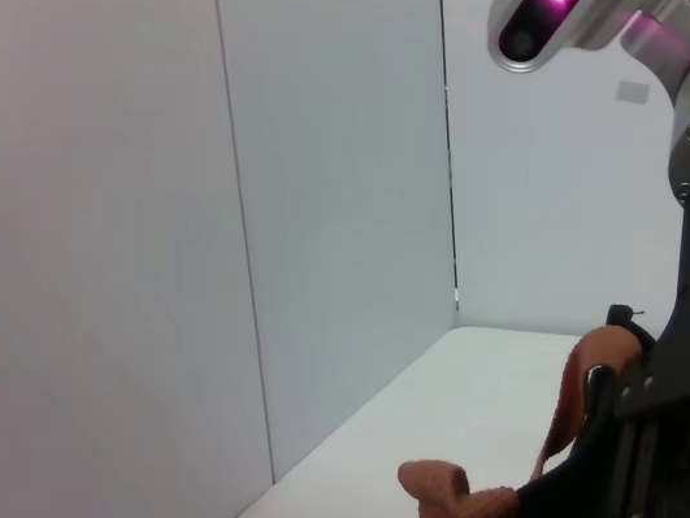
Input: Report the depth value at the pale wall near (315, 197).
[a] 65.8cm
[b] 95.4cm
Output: a
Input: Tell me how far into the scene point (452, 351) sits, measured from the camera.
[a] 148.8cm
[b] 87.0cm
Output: b
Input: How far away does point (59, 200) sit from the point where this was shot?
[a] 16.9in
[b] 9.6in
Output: a
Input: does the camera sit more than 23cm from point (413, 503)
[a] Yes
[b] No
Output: a
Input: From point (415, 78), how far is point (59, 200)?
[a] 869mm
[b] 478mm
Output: b
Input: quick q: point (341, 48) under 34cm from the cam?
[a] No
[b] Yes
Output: a
